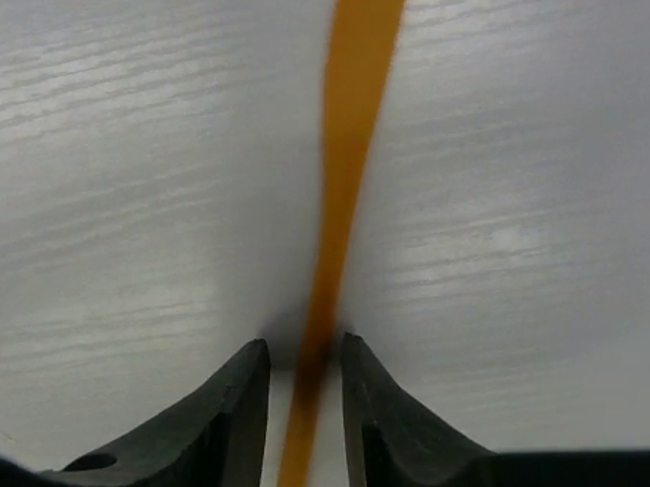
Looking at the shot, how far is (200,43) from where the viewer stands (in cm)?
12.5

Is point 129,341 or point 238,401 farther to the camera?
point 129,341

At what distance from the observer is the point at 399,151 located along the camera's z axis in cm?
13.5

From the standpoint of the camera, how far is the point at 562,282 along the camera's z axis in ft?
0.483

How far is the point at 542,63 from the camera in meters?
0.129

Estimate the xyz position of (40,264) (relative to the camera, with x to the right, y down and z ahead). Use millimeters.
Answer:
(-70, 5, 141)

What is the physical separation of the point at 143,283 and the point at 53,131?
0.133 feet

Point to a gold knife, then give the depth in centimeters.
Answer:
[361, 78], 12.8 centimeters

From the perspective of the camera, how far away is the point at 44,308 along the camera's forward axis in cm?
14.5

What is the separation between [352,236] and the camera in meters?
0.141

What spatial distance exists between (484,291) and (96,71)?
10.5 cm

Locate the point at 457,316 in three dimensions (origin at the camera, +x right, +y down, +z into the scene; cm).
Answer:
(3.4, 1.9, 15.0)

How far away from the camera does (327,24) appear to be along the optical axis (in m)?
0.125

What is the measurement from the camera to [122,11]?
12.3 cm

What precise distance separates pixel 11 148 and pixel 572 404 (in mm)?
158

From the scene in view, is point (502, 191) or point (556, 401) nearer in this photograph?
point (502, 191)

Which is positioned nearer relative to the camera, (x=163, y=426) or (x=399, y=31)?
(x=163, y=426)

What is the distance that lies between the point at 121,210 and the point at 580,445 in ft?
0.466
